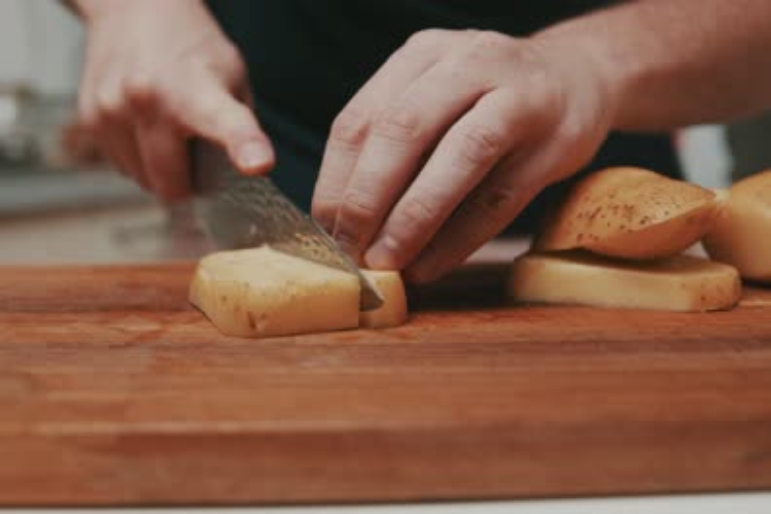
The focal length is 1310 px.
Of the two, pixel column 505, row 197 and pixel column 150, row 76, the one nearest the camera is pixel column 505, row 197.
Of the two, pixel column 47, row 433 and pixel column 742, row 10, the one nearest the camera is pixel column 47, row 433.
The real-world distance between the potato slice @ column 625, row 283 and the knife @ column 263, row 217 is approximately 0.15 metres.
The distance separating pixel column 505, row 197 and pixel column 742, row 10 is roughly 0.16 metres.
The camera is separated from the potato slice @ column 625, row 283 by 0.51 metres.
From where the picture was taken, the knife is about 0.54 metres away.
